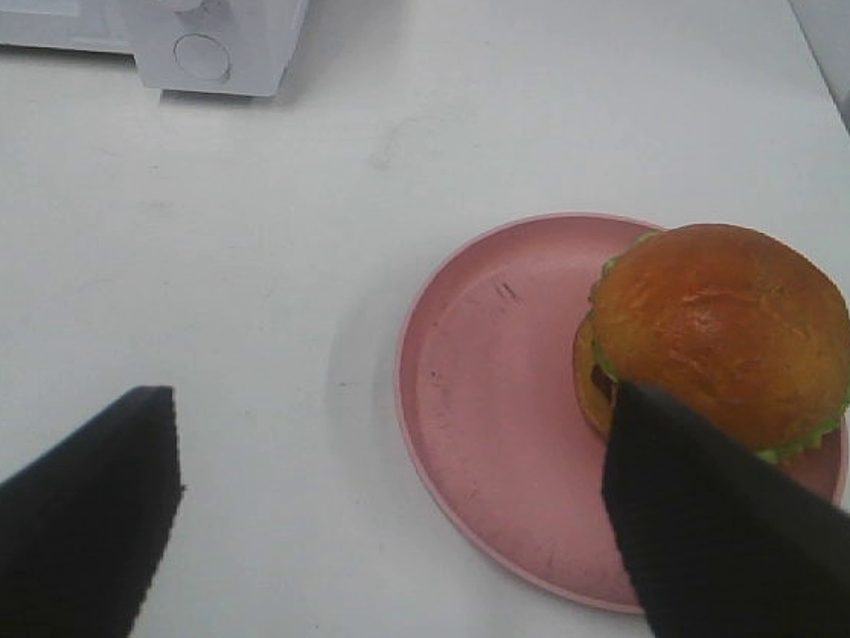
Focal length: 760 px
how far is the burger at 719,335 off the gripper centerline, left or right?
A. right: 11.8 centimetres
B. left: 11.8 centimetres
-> A. right: 11.8 centimetres
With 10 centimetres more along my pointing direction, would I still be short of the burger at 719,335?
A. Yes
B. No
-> A. Yes
